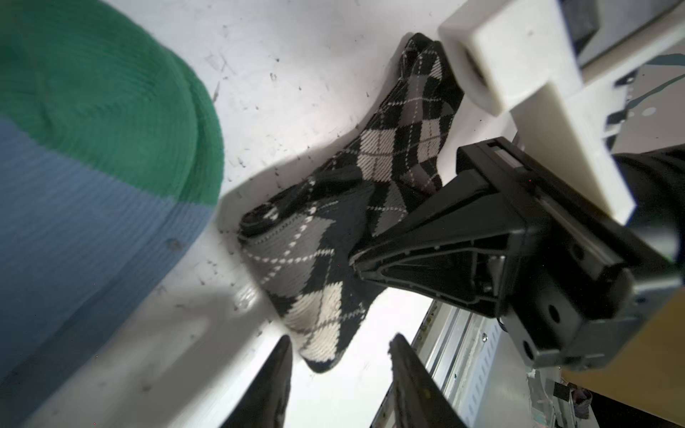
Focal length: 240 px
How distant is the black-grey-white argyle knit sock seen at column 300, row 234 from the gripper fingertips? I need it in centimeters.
4.4 centimeters
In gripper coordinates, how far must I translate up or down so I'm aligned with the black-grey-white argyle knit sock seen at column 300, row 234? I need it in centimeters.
up 3.4 centimeters
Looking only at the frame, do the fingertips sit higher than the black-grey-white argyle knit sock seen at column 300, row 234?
no
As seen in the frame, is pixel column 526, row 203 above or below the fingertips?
above
